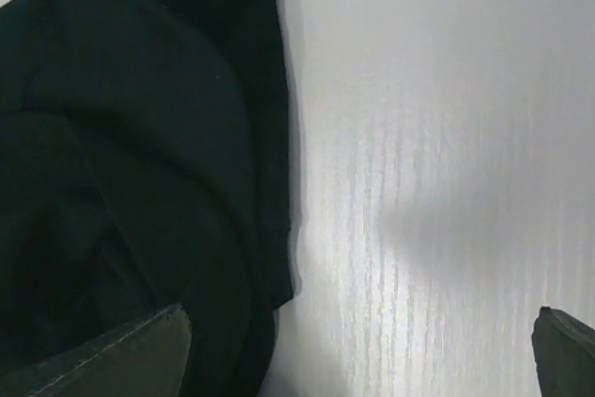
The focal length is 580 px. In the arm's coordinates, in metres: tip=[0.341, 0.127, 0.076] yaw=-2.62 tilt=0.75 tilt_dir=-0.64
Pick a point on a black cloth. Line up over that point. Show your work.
Black cloth: pixel (56, 199)
Spot straight below the gripper: (422, 271)
Error right in the image: about -0.137 m
Error up in the image: about 0.025 m
Image right, in the arm's axes = (cos(yaw), sin(yaw)) = (cos(-2.62), sin(-2.62)) = (-0.867, -0.498)
Image up, in the arm's axes = (-sin(yaw), cos(yaw)) = (0.498, -0.867)
Move = error right * image right + error up * image up = -0.137 * (-0.867, -0.498) + 0.025 * (0.498, -0.867) = (0.131, 0.047) m
Target = tip + move = (0.341, 0.127) + (0.131, 0.047) = (0.472, 0.174) m
Distance to move = sqrt(0.131^2 + 0.047^2) = 0.139 m
Lined up before the move (within 0.02 m)? 0.139 >= 0.02, so no
